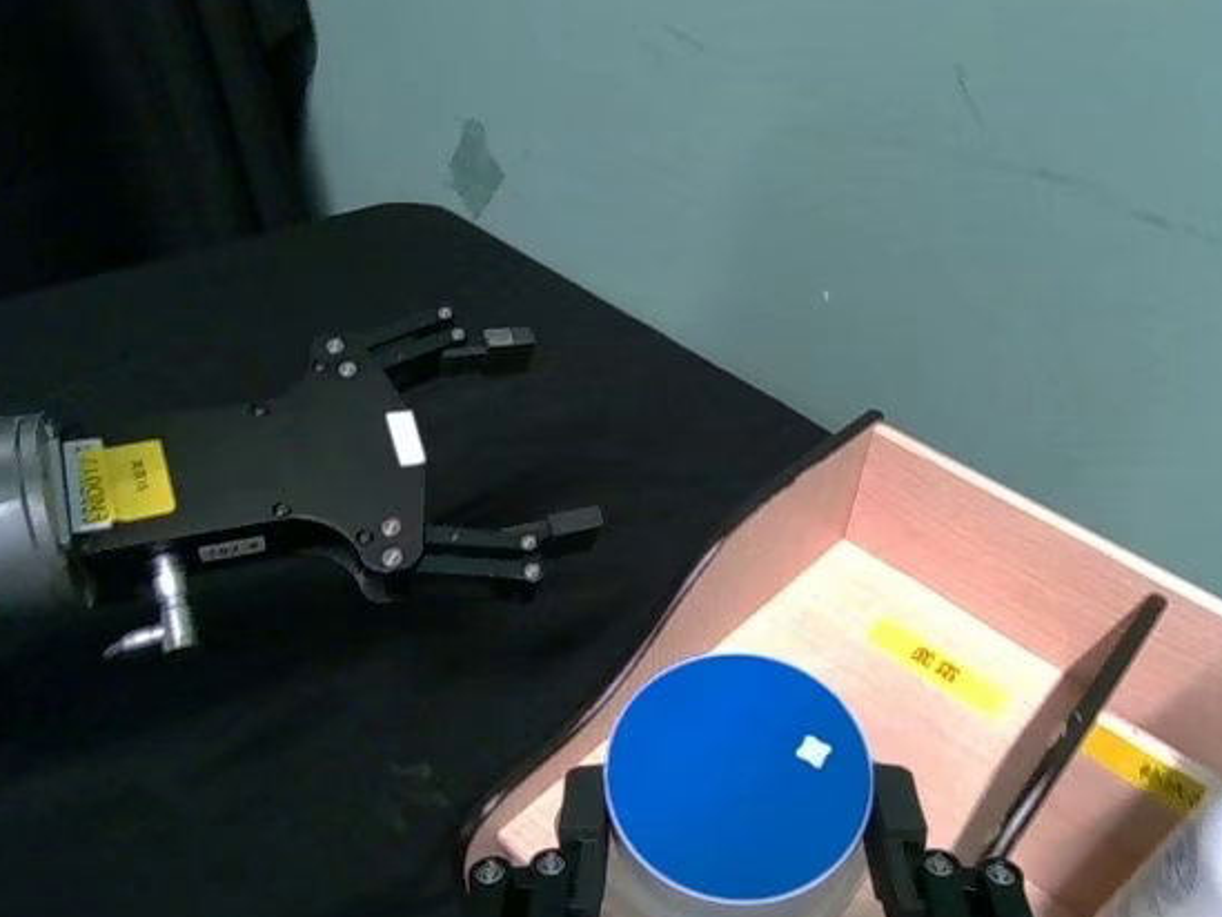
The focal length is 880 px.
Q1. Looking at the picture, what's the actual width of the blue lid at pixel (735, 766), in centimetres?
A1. 4.5 centimetres.

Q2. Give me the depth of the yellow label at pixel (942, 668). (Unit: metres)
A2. 0.295 metres.

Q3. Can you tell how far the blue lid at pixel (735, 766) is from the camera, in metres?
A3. 0.150 metres.

